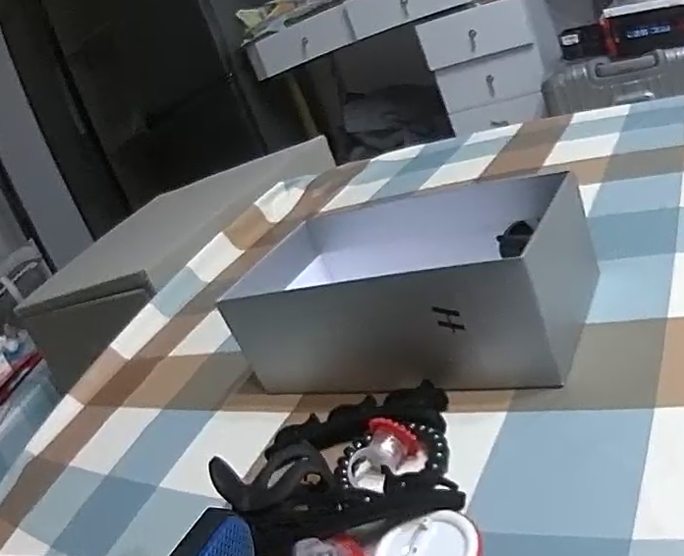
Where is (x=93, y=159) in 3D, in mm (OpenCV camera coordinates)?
(-1217, -571, 2712)

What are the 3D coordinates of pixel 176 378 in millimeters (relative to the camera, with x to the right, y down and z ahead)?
(-127, 71, 441)

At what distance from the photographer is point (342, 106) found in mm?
2250

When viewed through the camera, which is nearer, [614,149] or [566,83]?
[614,149]

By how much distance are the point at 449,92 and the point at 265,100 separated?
28.72 inches

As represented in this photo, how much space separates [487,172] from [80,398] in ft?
1.384

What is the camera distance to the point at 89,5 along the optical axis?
2206 millimetres

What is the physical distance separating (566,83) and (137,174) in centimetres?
190.8

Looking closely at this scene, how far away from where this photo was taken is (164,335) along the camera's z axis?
1.775 feet

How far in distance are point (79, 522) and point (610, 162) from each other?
46.8 cm

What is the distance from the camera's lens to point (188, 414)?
1.254 feet

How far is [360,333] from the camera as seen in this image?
0.290 meters

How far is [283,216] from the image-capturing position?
71.9cm

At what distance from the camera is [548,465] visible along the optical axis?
0.209 meters

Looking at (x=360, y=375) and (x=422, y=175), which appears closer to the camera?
(x=360, y=375)

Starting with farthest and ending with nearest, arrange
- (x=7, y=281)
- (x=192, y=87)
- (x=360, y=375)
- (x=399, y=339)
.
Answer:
(x=192, y=87) → (x=7, y=281) → (x=360, y=375) → (x=399, y=339)

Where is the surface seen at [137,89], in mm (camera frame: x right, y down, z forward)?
(-878, -767, 2328)

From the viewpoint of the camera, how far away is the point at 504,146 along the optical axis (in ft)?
1.984

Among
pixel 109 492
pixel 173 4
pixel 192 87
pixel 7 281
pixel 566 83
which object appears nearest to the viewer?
pixel 109 492

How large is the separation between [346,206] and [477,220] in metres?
0.324

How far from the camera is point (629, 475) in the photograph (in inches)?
7.31

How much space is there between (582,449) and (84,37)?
2753mm

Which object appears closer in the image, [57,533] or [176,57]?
[57,533]
